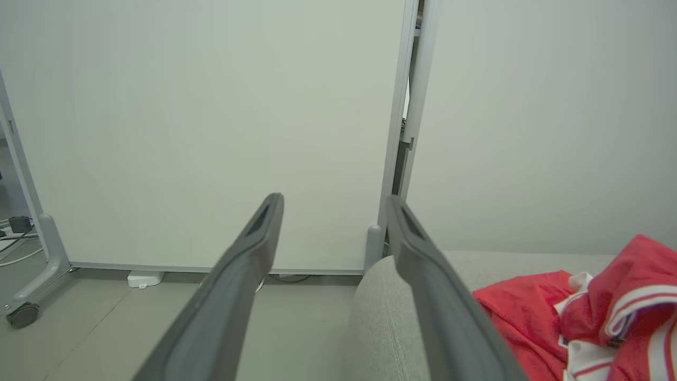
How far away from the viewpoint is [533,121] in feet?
2.178

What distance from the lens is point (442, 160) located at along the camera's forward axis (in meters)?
0.697

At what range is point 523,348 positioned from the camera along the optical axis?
0.232 m

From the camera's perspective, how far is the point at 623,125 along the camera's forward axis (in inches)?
26.52

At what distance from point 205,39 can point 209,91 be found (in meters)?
0.112

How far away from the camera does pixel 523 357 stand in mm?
223

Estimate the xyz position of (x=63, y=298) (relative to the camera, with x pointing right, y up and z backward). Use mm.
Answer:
(-816, -322, -719)

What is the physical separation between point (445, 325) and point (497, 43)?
0.734 meters

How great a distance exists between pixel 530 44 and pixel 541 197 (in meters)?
0.422

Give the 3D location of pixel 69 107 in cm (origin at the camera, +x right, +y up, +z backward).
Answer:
(-66.0, 20.5, -59.7)

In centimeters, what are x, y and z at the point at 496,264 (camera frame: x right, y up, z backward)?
(25.8, -12.2, -42.1)

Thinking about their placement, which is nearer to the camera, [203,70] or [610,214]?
[203,70]

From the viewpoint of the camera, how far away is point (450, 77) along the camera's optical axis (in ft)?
2.031

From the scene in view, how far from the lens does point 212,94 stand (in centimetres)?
60.7

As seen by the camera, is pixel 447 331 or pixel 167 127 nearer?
pixel 447 331

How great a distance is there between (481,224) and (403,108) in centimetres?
42.9

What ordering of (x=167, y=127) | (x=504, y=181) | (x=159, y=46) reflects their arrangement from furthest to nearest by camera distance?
(x=504, y=181), (x=167, y=127), (x=159, y=46)

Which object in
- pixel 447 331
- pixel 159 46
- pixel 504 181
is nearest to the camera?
pixel 447 331

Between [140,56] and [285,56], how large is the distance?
33.2 centimetres

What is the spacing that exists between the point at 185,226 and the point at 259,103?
414mm

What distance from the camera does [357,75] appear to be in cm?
60.9

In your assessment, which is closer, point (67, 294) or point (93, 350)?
point (93, 350)

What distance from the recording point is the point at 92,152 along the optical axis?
0.641m
